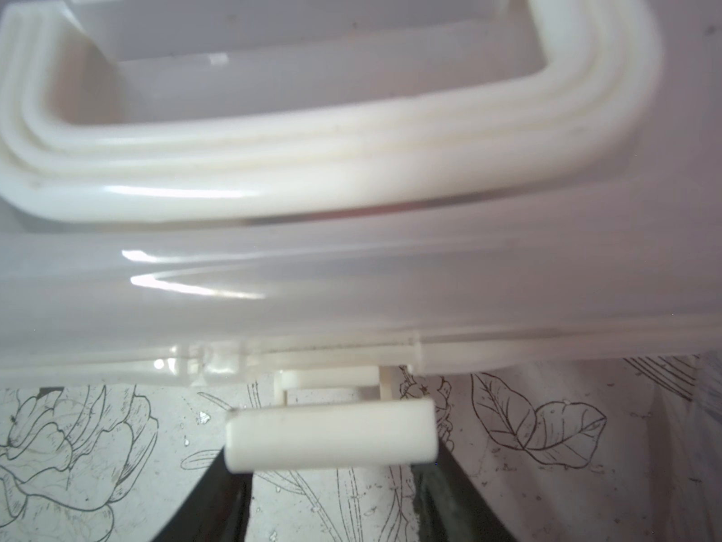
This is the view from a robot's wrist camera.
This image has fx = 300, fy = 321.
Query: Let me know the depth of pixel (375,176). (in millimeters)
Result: about 49 millimeters
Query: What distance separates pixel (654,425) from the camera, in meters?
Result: about 0.162 meters
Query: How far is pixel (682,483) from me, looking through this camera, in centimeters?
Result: about 15.7 centimeters
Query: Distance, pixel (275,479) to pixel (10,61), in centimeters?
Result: about 17.0 centimeters
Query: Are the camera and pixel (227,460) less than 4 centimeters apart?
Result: no
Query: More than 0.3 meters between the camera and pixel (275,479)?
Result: no
